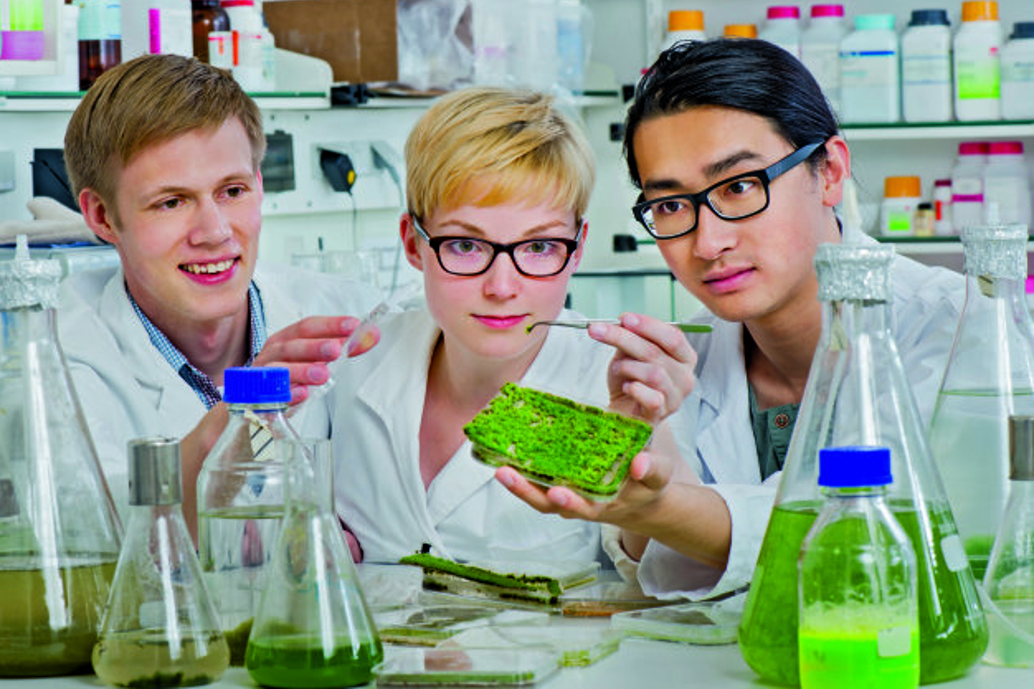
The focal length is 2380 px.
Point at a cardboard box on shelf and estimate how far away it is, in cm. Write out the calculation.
Position in the image: (359, 33)
Endpoints: (268, 25), (469, 43)
Span in the image = √((469 − 268)² + (43 − 25)²) = 202 px
True span ≈ 29.2 cm
Depth = focal length × true span ÷ span in the image = 2380 × 29.2 ÷ 202 = 344.0 cm
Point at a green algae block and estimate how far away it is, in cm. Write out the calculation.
Position in the image: (557, 440)
Endpoints: (469, 422), (635, 455)
Span in the image = √((635 − 469)² + (455 − 422)²) = 169 px
True span ≈ 11.5 cm
Depth = focal length × true span ÷ span in the image = 2380 × 11.5 ÷ 169 = 162.0 cm
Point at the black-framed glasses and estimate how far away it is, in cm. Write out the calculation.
Position in the image: (717, 199)
Endpoints: (645, 227), (823, 144)
Span in the image = √((823 − 645)² + (227 − 144)²) = 196 px
True span ≈ 16.4 cm
Depth = focal length × true span ÷ span in the image = 2380 × 16.4 ÷ 196 = 199.1 cm
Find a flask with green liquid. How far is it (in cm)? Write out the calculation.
Position in the image: (863, 417)
Endpoints: (848, 189), (922, 679)
Span in the image = √((922 − 848)² + (679 − 189)²) = 496 px
True span ≈ 30.1 cm
Depth = focal length × true span ÷ span in the image = 2380 × 30.1 ÷ 496 = 144.4 cm
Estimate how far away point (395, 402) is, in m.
2.104
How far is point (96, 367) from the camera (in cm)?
221.8
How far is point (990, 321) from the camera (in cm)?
158.1
